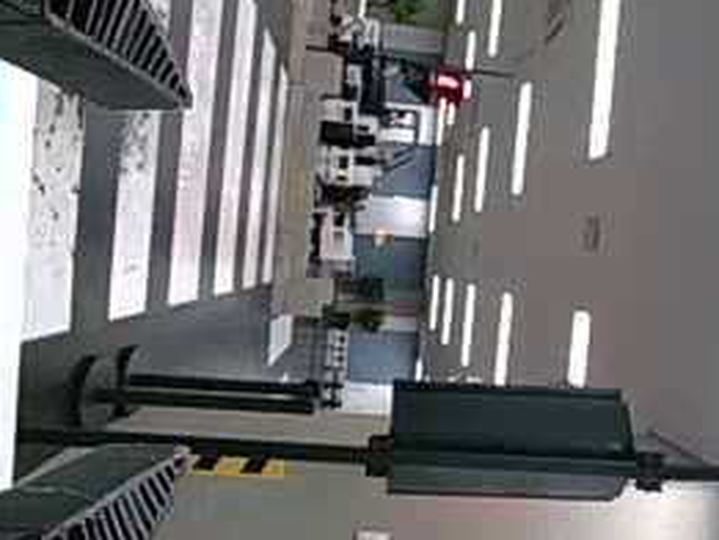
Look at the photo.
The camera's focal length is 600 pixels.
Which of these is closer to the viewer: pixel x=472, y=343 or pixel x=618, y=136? Pixel x=618, y=136.
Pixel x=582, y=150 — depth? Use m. ~4.46 m.
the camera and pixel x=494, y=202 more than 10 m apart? No.
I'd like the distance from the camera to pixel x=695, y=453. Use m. ~2.64 m.
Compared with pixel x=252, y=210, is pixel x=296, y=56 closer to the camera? No.
